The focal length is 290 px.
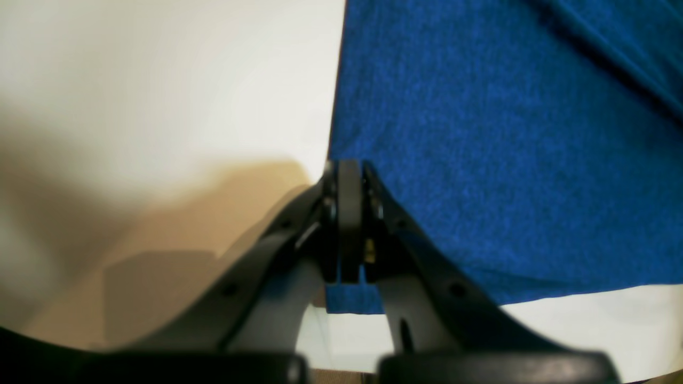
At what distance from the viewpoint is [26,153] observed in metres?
0.13

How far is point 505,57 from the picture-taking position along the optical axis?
0.15m

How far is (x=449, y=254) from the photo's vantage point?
0.15 meters

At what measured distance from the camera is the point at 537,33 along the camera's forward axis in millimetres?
156

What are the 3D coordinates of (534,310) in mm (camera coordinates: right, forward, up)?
(102, 157, -63)

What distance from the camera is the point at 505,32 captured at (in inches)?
6.02

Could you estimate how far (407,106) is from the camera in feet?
0.48

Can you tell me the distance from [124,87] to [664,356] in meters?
0.33

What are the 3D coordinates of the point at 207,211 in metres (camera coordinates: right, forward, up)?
(-0.065, 0.135, -0.008)

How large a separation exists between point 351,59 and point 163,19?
0.09 m

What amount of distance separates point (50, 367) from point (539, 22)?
0.965 ft

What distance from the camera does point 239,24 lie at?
13.7 cm

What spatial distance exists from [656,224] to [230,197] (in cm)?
23.6

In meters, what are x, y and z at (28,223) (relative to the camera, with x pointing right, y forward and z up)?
(-0.145, 0.129, -0.013)

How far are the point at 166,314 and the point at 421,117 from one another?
15.4 centimetres

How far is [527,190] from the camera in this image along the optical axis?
0.508 feet

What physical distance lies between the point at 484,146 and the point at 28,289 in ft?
0.75

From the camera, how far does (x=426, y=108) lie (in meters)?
0.15
